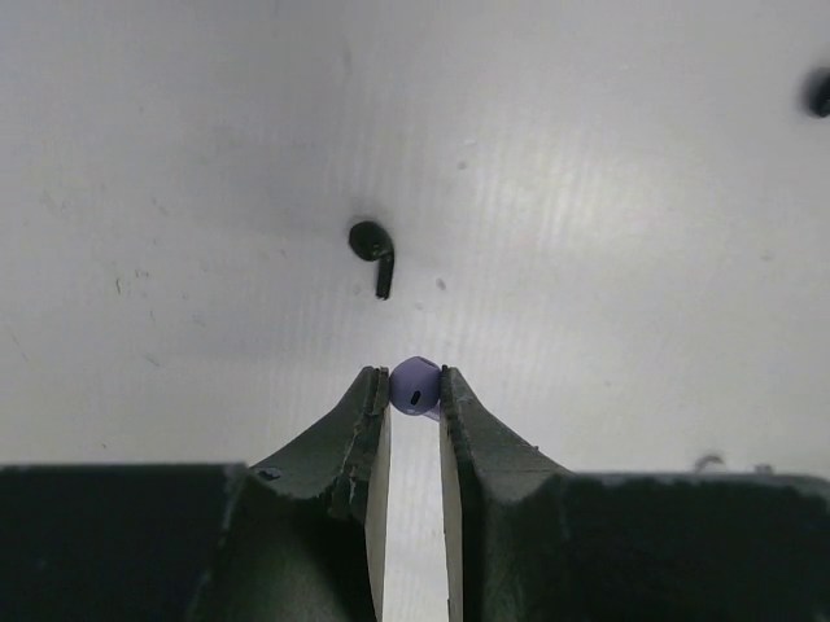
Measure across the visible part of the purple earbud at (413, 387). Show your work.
Actual span: about 1.7 cm
Endpoints: (413, 415), (415, 357)
Span in the image = sqrt((415 - 413)^2 + (415 - 357)^2) = 58 px
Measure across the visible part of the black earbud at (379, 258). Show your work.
Actual span: about 2.6 cm
Endpoints: (361, 223), (391, 280)
Span in the image = sqrt((391 - 361)^2 + (280 - 223)^2) = 64 px
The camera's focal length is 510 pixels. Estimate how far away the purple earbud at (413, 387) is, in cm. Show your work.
Depth = focal length * actual span / span in the image = 510 * 1.7 / 58 = 14.9 cm
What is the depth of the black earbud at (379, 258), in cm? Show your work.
Depth = focal length * actual span / span in the image = 510 * 2.6 / 64 = 20.7 cm
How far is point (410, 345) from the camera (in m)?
0.219
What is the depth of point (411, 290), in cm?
21.0
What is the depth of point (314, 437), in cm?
9.2
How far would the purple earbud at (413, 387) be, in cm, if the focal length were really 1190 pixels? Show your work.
Depth = focal length * actual span / span in the image = 1190 * 1.7 / 58 = 34.9 cm
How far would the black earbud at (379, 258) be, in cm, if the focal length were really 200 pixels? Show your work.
Depth = focal length * actual span / span in the image = 200 * 2.6 / 64 = 8.1 cm
